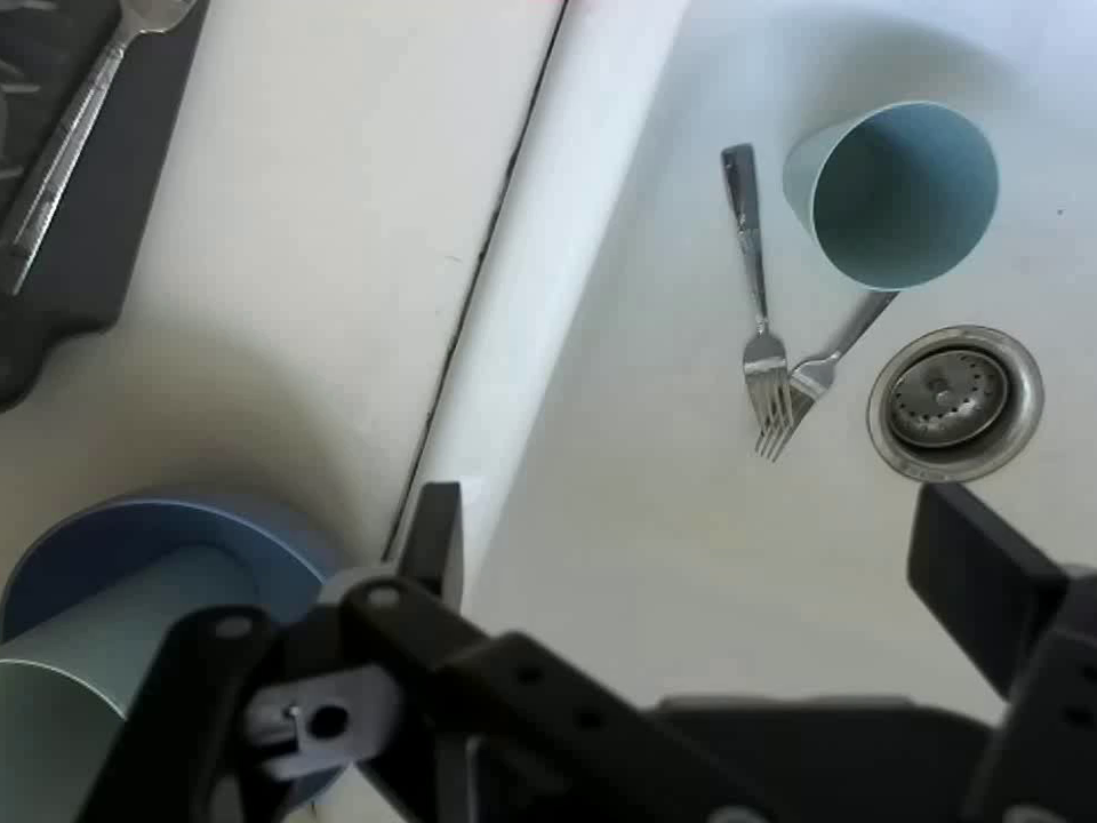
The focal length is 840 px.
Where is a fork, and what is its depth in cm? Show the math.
Location: (762, 361)
Endpoints: (739, 144), (773, 442)
Apparent size = √((773 − 739)² + (442 − 144)²) = 300 px
True size ≈ 19.8 cm
Distance = focal length × true size / apparent size = 840 × 19.8 / 300 = 55.4 cm
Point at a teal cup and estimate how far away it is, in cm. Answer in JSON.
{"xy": [889, 178], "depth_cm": 52.4}
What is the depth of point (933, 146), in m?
0.49
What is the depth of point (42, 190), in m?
0.36
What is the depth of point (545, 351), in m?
0.38
